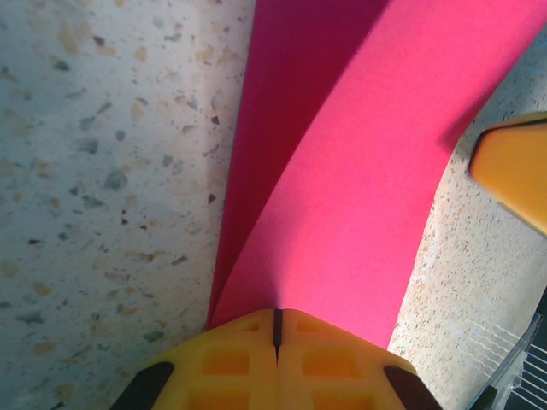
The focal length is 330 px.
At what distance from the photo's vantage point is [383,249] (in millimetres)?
120

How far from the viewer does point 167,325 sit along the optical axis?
0.234 ft

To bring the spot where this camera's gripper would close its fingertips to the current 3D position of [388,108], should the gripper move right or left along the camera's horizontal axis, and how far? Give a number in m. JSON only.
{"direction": "right", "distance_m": 0.031}

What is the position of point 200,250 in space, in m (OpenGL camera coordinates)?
(-0.015, -0.010, -0.071)

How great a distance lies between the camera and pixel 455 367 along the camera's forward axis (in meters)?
0.269

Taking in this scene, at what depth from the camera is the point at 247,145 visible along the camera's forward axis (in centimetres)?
6.8

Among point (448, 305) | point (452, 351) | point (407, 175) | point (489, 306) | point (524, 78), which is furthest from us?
point (489, 306)

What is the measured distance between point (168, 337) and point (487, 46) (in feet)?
0.450

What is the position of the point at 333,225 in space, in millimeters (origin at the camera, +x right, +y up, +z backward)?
(17, -6, -95)

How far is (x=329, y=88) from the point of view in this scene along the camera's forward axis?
0.249 ft

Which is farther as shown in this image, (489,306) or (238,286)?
(489,306)

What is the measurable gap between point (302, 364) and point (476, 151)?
83 mm

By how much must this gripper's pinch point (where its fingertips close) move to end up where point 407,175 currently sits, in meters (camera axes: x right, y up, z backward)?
(0.044, 0.044, -0.020)

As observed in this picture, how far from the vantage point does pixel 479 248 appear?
0.665ft

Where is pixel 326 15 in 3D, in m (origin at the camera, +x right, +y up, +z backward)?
(0.011, 0.040, -0.070)

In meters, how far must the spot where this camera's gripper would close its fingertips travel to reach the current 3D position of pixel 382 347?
0.082

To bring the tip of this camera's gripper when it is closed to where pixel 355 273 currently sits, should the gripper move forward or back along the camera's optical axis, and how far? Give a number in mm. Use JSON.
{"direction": "forward", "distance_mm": 20}

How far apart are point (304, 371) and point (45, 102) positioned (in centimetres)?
6.2

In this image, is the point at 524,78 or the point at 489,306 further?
the point at 489,306

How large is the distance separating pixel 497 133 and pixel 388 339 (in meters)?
0.102

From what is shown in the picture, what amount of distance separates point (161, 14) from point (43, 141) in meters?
0.026

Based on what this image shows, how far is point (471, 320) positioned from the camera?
0.823 ft

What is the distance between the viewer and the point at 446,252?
166mm

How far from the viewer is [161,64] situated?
0.054 m

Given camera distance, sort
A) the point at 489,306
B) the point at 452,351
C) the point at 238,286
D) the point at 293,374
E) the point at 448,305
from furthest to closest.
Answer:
the point at 489,306 > the point at 452,351 > the point at 448,305 > the point at 238,286 > the point at 293,374

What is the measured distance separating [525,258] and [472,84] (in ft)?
0.879

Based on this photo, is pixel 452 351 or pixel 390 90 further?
pixel 452 351
